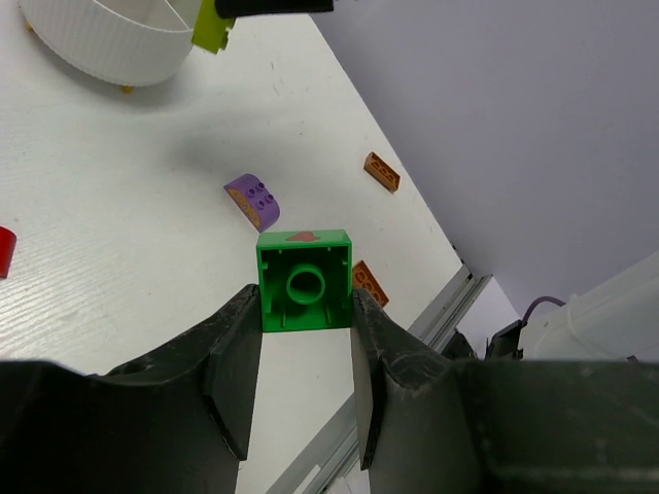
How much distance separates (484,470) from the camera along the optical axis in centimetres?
3.4

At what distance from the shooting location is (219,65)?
1.637 feet

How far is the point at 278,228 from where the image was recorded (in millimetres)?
462

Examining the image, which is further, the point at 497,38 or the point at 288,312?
the point at 497,38

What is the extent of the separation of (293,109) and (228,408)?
52.3 centimetres

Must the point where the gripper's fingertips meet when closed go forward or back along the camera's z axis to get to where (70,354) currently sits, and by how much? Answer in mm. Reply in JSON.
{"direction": "forward", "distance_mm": 142}

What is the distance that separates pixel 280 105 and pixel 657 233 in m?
0.56

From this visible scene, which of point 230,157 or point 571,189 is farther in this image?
point 571,189

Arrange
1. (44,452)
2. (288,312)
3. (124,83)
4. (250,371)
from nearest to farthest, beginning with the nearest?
(44,452), (250,371), (288,312), (124,83)

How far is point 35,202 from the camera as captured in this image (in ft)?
1.03

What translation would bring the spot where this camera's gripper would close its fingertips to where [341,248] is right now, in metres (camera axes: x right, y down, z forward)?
(0.013, -0.018, 0.002)

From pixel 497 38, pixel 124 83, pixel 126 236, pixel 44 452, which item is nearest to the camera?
pixel 44 452

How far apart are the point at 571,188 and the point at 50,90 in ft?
2.19

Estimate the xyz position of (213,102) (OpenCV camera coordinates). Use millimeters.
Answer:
(-126, -173, 470)

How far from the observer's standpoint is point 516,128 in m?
0.62

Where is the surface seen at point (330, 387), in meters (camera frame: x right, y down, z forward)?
(0.009, 0.144, 0.425)

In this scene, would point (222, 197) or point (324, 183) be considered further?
point (324, 183)

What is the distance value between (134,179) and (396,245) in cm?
36.2

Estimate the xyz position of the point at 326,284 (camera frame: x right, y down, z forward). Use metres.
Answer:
(0.002, 0.013, 0.152)

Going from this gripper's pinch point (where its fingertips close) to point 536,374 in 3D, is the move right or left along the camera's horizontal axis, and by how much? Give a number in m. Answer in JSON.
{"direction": "right", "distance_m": 0.023}

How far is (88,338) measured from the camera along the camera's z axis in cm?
30.2

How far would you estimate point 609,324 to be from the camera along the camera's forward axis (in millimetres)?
346

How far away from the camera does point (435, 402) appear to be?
0.147 feet

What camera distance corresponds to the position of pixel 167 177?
395mm

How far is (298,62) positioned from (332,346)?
0.42 metres

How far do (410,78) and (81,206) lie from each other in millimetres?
553

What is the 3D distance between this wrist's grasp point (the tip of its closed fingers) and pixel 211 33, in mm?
223
